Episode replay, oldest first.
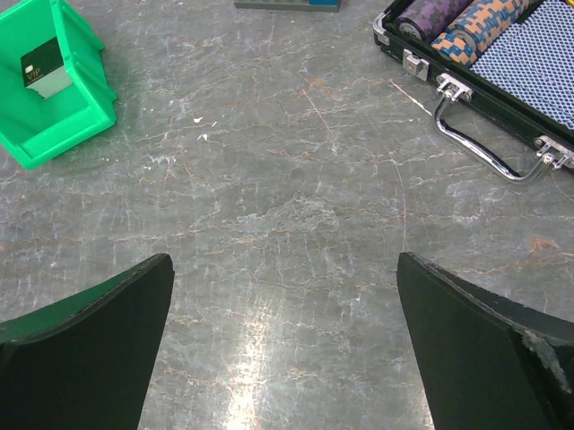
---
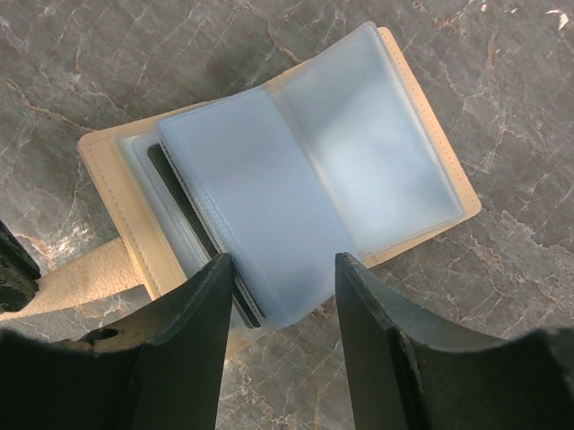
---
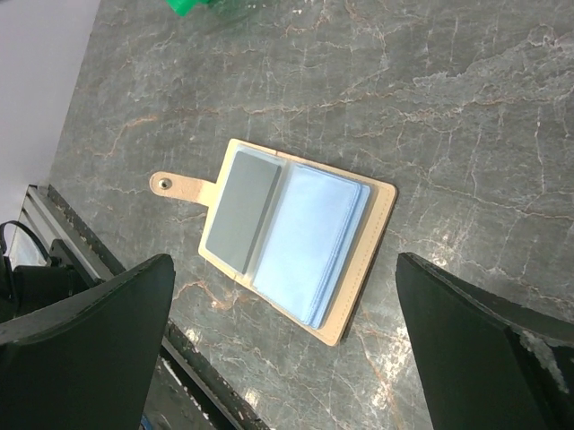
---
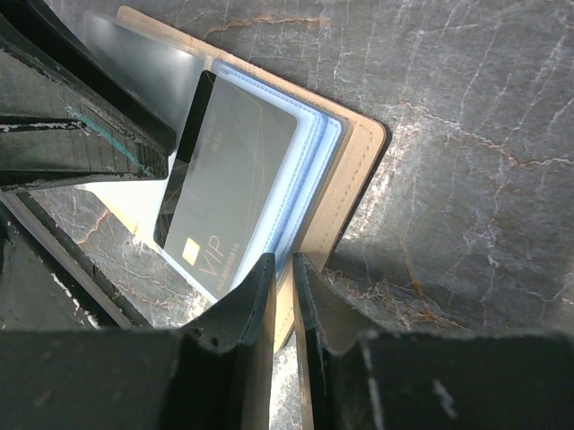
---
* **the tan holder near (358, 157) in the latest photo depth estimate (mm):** 136
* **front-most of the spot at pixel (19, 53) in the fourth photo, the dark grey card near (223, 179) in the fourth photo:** spot at pixel (19, 53) in the fourth photo
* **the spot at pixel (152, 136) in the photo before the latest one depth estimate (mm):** 427
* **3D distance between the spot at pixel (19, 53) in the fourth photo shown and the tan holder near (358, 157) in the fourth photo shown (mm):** 117
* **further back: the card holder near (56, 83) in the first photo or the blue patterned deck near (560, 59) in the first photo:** card holder
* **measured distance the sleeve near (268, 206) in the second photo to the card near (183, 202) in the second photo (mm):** 34
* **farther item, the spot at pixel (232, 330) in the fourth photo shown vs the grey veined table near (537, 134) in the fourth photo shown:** grey veined table near (537, 134) in the fourth photo shown
